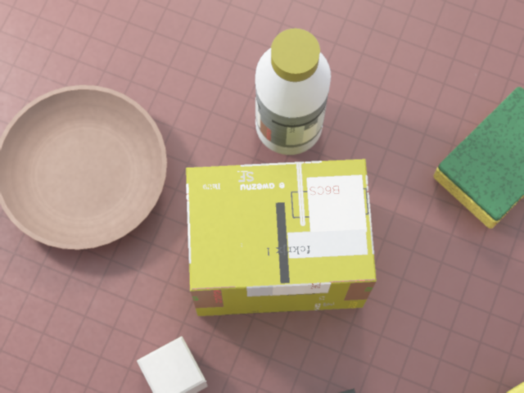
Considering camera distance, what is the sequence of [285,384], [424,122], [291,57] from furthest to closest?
1. [424,122]
2. [285,384]
3. [291,57]

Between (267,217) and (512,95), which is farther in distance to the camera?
(512,95)

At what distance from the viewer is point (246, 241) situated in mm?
628

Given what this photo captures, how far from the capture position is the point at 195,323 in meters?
0.70

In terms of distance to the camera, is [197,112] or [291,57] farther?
[197,112]

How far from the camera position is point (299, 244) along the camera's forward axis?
0.63 metres

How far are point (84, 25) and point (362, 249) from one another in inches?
11.16

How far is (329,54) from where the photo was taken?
2.482ft

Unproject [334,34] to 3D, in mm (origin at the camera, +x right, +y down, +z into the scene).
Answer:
(54, -120, 761)

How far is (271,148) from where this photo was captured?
73.2cm

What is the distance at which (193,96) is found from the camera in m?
0.75

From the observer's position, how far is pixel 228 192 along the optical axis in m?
0.64

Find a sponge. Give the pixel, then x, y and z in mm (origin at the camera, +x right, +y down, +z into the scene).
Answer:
(489,163), at (156, -23, 705)

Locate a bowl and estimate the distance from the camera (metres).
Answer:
(80, 167), 0.725 metres

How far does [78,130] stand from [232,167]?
14.8 centimetres

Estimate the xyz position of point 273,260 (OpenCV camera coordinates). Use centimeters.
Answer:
(0.7, 3.9, 62.5)

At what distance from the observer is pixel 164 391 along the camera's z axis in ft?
2.14

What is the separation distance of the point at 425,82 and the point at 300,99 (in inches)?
5.63

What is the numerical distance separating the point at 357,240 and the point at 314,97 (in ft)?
0.31
